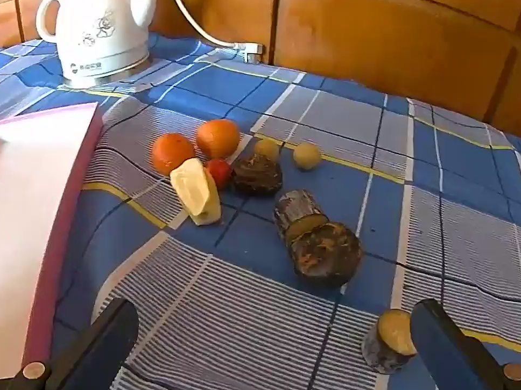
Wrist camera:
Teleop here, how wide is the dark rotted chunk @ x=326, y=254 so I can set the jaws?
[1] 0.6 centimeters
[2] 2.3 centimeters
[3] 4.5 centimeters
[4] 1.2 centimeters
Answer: 3
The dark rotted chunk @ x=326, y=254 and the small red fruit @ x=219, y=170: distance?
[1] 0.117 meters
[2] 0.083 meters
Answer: 1
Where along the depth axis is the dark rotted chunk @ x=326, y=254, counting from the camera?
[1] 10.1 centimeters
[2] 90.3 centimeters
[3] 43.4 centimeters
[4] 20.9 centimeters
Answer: 4
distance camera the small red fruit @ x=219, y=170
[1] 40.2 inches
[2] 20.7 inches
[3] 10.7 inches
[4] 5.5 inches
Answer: 3
